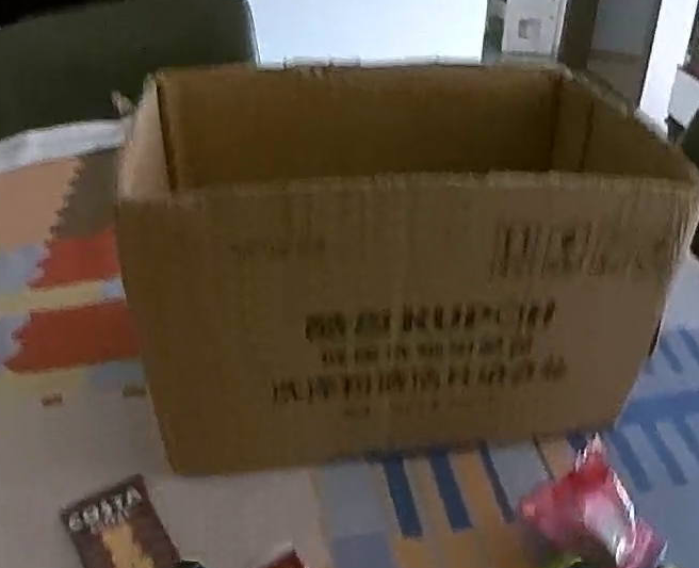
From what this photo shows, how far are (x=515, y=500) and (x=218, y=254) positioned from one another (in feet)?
0.60

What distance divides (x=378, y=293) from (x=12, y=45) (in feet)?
2.43

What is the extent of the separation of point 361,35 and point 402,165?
1164 millimetres

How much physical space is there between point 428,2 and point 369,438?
4.356 ft

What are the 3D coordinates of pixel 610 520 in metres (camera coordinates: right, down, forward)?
(0.110, 0.097, 0.247)

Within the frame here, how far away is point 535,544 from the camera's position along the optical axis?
0.28m

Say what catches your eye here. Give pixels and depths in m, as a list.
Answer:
- brown packet [116,550]: 0.262 m
- open cardboard box [404,276]: 0.245 m
- table [57,187]: 0.568 m
- pink bag [591,521]: 0.246 m

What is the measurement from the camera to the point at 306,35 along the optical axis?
4.622 ft

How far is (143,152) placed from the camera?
0.28m

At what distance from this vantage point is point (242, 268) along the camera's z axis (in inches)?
9.22

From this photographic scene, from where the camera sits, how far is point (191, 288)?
0.775ft

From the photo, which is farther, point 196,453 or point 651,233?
point 196,453

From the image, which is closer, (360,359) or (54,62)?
(360,359)

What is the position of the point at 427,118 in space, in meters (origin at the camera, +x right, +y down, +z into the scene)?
(0.043, -0.094, 0.361)

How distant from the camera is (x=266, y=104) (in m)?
0.34

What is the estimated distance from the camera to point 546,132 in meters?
0.37

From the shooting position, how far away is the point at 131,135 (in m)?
0.26

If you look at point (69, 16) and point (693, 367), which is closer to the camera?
point (693, 367)
